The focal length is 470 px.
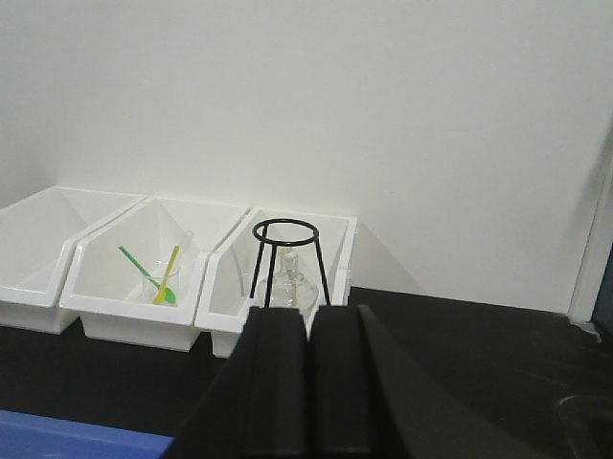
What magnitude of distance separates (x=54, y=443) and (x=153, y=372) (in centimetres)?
13.5

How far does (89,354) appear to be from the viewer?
1.759 ft

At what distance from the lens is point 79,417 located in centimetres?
45.0

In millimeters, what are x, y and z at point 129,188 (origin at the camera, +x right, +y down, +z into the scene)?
(-274, -41, 732)

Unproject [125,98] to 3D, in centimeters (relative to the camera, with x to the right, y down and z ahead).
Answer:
(-26.1, -16.9, 68.4)

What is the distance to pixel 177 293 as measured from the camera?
0.635m

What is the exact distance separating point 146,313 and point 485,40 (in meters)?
0.514

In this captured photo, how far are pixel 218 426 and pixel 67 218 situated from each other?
2.478ft

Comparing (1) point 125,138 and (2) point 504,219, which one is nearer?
(2) point 504,219

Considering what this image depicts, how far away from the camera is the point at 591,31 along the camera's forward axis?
57.2 centimetres

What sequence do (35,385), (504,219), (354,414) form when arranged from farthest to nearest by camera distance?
(504,219) > (35,385) > (354,414)

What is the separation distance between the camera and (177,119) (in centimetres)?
68.3

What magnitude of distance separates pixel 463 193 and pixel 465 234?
6.1 centimetres

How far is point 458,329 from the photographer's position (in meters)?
0.630

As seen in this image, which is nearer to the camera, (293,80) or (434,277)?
(293,80)

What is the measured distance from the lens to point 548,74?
0.594 meters

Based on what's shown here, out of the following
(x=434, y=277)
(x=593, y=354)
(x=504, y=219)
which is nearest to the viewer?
(x=593, y=354)

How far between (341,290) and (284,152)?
0.251m

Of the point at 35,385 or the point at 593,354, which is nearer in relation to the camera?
the point at 35,385

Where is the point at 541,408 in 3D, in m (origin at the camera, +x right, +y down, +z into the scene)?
(0.241, 0.201, 0.497)

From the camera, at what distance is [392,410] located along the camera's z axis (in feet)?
0.239

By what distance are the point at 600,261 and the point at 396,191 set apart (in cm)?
28.3

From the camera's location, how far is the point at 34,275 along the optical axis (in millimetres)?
684
